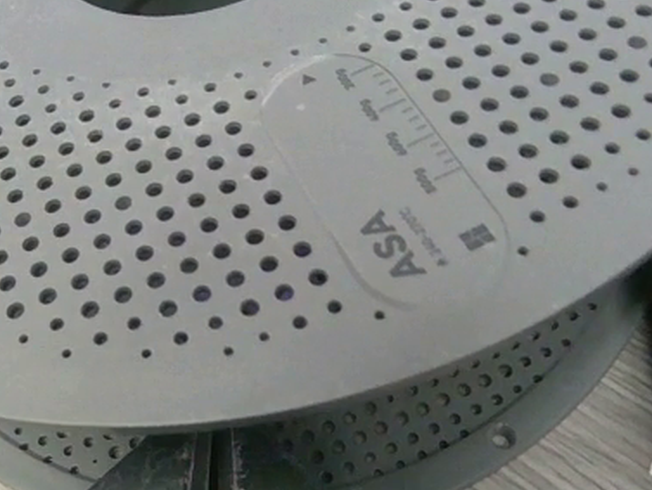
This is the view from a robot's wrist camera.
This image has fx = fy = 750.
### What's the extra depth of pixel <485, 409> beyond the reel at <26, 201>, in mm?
~42 millimeters

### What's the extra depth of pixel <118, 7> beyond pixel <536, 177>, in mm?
~65 millimeters

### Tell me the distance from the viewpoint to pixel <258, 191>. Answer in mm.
~100 millimeters

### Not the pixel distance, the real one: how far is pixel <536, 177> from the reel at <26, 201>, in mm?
~68 millimeters

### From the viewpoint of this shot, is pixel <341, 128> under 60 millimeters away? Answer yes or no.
No

